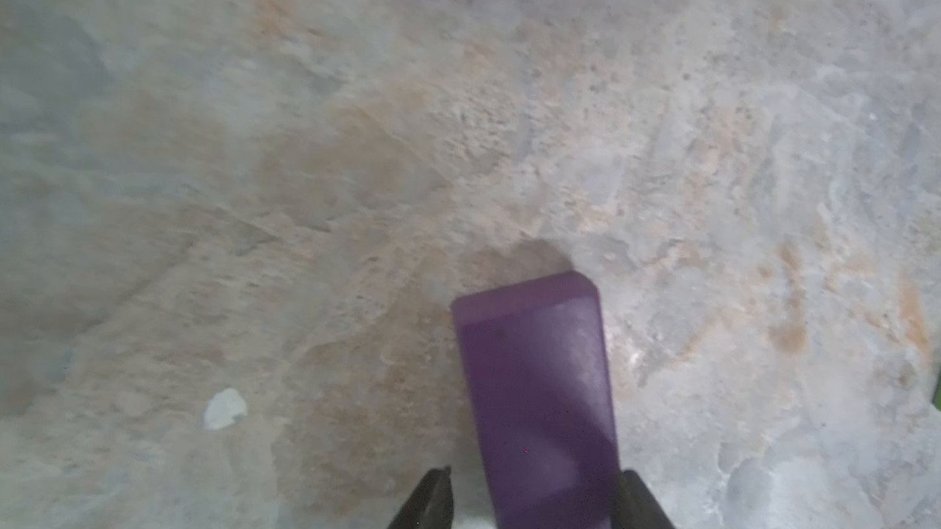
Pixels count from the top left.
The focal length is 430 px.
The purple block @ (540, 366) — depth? Depth: 84 mm.
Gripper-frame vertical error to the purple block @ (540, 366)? Estimate: 30 mm up.
